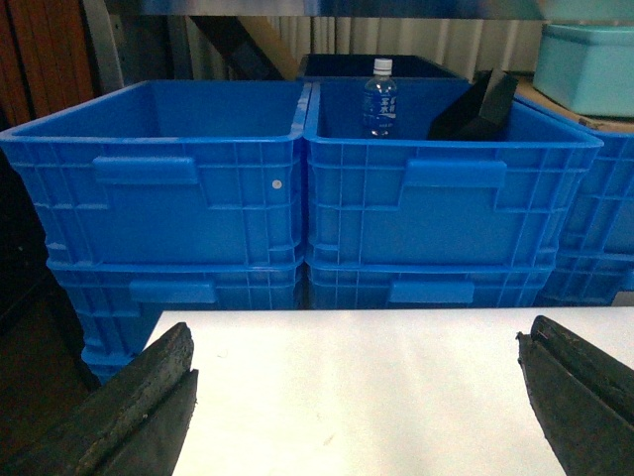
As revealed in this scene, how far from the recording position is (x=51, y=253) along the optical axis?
18.51 inches

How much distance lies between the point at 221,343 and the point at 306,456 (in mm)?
165

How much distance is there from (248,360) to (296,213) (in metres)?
0.170

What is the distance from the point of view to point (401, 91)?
760 mm

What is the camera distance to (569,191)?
444 millimetres

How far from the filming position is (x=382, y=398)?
38.6 centimetres

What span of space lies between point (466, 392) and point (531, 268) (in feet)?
0.614

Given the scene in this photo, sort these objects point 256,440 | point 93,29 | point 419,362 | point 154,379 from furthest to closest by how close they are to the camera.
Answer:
point 93,29 > point 419,362 > point 256,440 > point 154,379

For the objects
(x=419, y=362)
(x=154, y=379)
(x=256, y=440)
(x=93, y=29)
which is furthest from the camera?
(x=93, y=29)

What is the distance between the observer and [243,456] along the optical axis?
334 mm

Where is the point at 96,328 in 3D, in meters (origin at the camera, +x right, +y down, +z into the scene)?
(-0.300, 0.109, 0.525)

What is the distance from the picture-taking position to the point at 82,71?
0.711 metres

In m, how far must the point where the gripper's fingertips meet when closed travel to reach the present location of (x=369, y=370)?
0.335

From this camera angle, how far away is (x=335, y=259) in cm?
48.3

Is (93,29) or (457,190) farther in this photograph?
(93,29)

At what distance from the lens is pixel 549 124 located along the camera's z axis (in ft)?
1.636

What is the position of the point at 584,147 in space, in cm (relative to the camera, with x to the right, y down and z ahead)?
(26.8, -10.2, 41.2)

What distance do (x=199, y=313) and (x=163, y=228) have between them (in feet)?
0.370

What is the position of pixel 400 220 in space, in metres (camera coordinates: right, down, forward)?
(0.085, -0.029, 0.454)

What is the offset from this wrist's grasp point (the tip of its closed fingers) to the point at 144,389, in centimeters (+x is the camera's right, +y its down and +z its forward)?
(-4.3, 0.5, -2.4)

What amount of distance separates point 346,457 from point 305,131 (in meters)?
0.318

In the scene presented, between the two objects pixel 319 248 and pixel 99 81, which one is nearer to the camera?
pixel 319 248

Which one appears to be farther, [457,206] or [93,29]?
[93,29]

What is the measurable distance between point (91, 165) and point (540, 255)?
511 millimetres

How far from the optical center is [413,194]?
0.436 meters

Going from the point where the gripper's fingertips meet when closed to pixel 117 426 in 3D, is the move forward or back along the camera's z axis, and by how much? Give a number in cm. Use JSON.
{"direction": "back", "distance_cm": 3.2}

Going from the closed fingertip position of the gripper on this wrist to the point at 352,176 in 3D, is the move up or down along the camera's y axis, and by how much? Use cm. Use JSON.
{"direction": "up", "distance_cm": 9.7}
